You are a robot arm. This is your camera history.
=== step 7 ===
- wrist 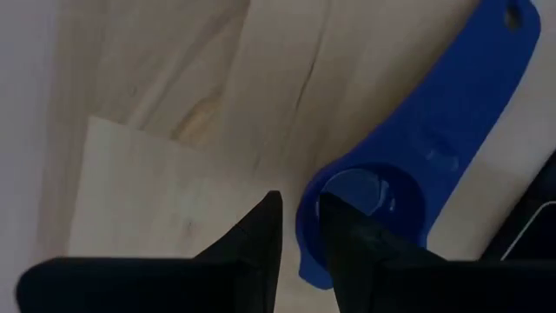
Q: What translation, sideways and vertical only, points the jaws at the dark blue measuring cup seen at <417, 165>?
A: 43 millimeters right, then 16 millimeters up
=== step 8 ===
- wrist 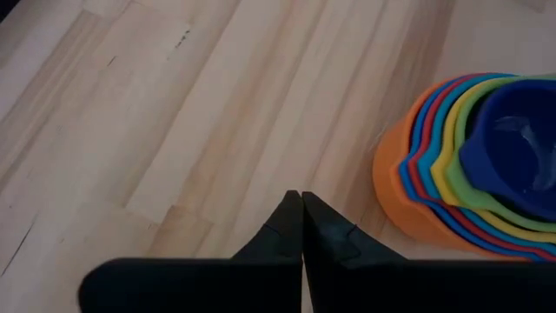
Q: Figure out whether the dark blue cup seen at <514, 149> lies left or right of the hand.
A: right
